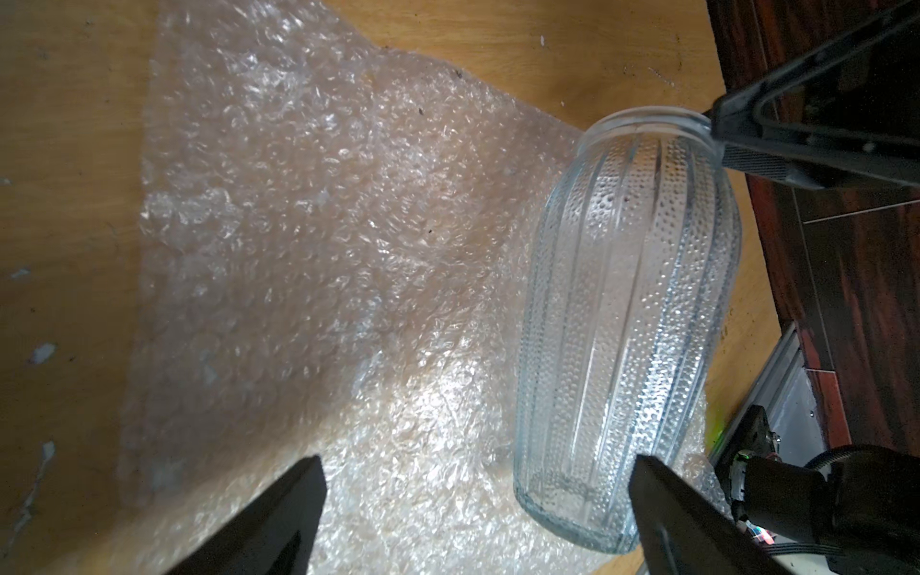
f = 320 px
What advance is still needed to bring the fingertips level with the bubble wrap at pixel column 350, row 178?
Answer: about 10.0cm
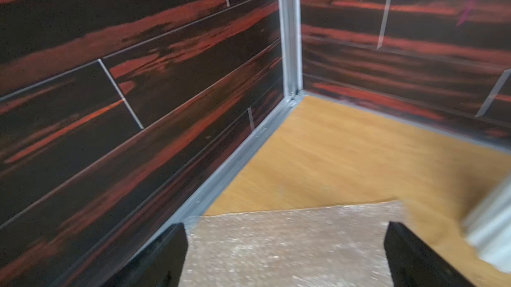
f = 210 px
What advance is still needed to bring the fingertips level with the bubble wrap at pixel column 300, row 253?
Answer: about 12.9cm
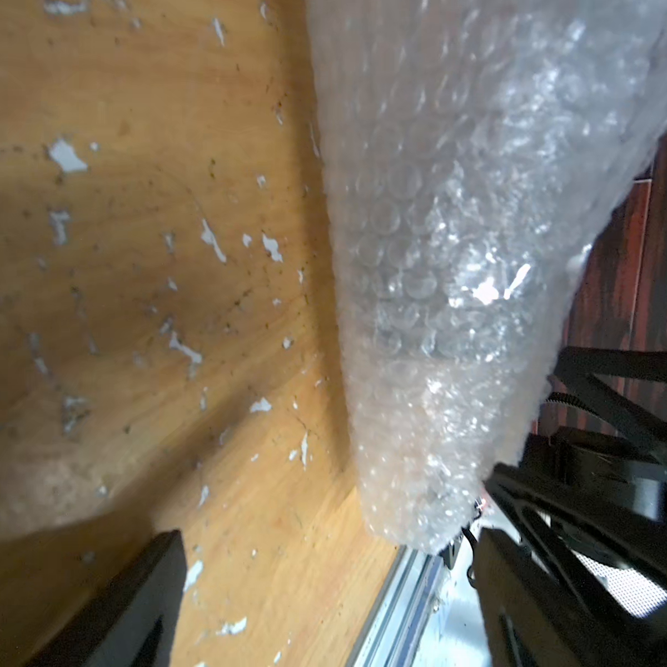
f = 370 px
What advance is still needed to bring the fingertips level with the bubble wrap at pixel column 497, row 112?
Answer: about 3.6cm
